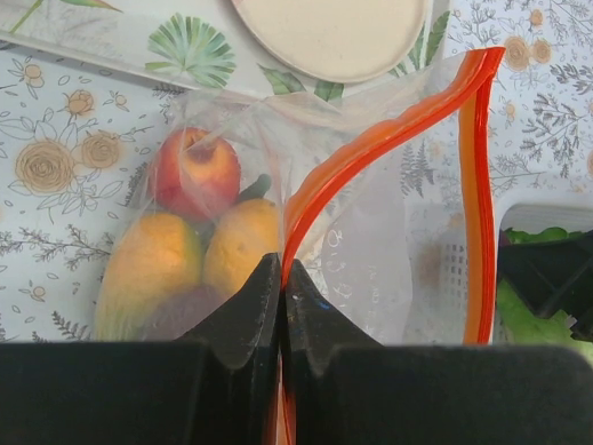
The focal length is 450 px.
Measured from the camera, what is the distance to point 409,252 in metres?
0.465

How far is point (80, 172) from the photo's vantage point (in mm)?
338

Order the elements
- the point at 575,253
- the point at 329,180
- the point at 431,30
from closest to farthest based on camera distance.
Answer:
the point at 329,180
the point at 575,253
the point at 431,30

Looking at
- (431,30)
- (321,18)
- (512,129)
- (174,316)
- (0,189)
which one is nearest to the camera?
(174,316)

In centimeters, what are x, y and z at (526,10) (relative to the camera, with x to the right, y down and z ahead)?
(26.4, -24.3, 51.1)

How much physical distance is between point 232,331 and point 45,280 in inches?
11.91

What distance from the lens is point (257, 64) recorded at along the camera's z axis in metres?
0.383

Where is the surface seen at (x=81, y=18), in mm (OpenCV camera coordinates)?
(-163, -155, 331)

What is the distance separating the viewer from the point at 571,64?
541 mm

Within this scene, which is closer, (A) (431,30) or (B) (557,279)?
(B) (557,279)

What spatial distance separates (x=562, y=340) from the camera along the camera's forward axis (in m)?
0.421

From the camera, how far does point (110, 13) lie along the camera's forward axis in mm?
338

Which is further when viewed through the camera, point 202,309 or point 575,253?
point 575,253

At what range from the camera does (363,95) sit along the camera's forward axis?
16.31 inches

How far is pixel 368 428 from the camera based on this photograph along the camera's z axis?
29 millimetres

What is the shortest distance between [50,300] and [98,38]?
20.2 cm

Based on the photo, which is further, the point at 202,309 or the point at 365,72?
the point at 365,72

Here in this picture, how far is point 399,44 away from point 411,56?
0.025 m

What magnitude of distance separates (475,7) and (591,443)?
0.546m

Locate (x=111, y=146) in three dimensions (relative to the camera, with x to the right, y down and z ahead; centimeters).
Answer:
(-14.5, -5.9, 34.6)

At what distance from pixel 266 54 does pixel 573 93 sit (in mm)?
393

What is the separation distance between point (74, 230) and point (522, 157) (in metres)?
0.467

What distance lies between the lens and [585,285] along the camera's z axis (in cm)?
32.9
